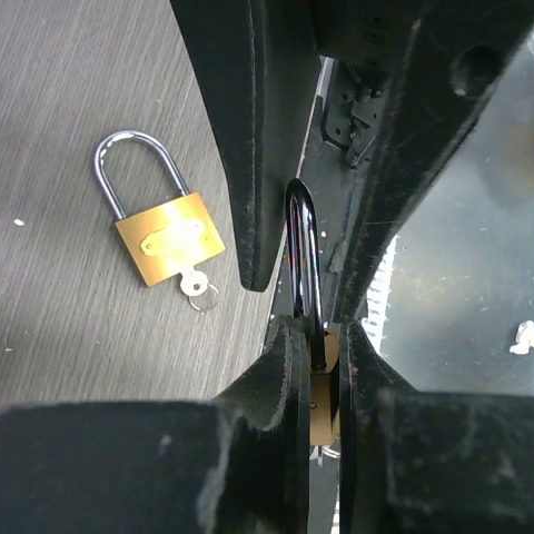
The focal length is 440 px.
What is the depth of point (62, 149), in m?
0.296
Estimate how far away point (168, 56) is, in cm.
34.6
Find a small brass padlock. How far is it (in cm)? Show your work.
Position in the image: (171, 236)
Opposite edges: (118, 131), (188, 271)
Apparent size = √((188 - 118)² + (271 - 131)²) = 157 px
Real size ≈ 11.2 cm
Distance = focal length · real size / apparent size = 440 · 11.2 / 157 = 31.4 cm
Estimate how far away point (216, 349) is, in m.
0.347
